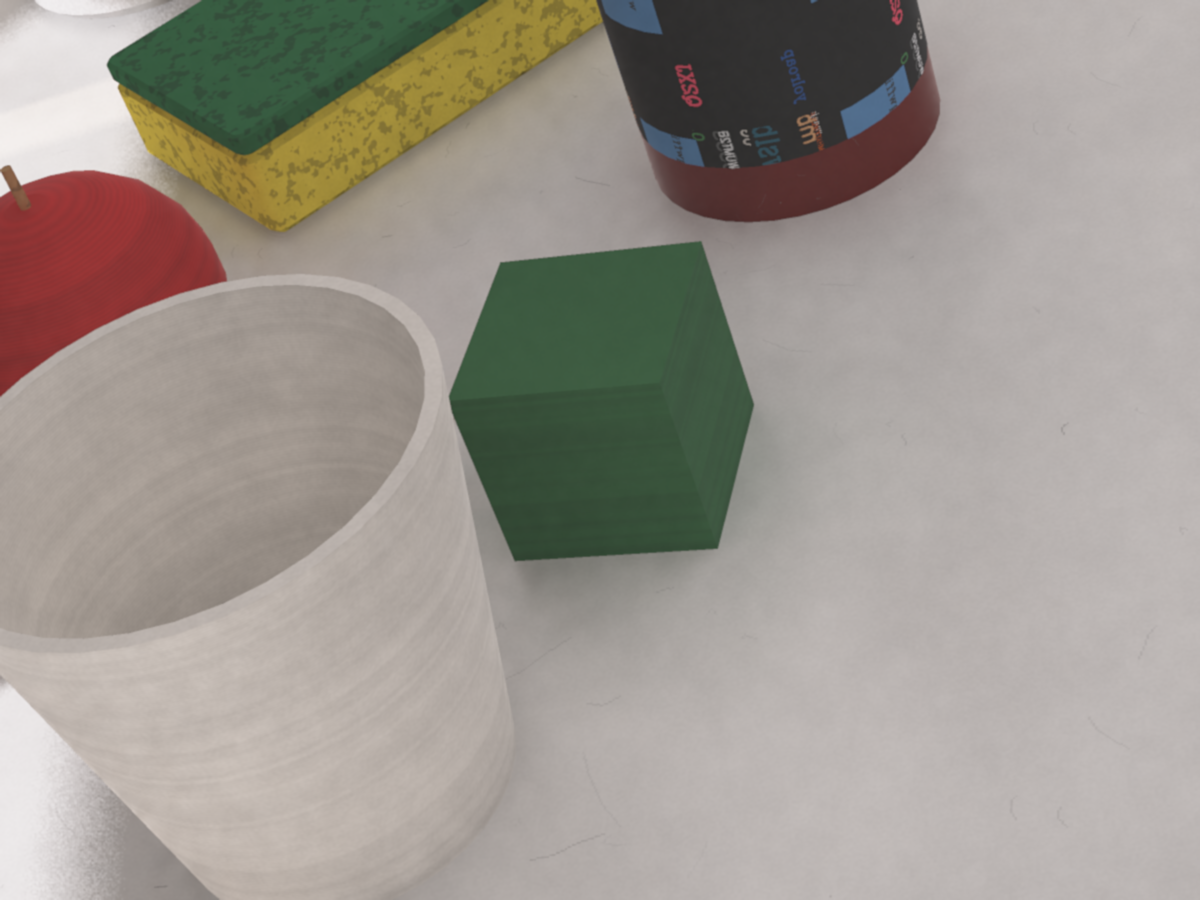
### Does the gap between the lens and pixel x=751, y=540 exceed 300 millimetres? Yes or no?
yes

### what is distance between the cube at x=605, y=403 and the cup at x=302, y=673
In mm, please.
96 millimetres

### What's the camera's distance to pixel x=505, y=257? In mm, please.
575 millimetres

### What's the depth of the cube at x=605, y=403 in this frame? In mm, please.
458 millimetres

